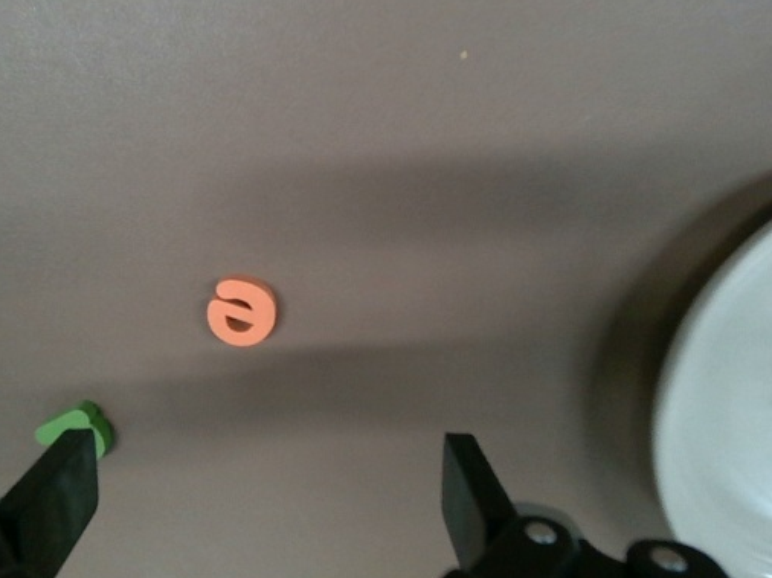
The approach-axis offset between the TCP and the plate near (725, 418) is 61 millimetres.
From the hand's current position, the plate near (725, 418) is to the right.
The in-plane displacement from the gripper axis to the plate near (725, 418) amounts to 172 millimetres right and 21 millimetres down.
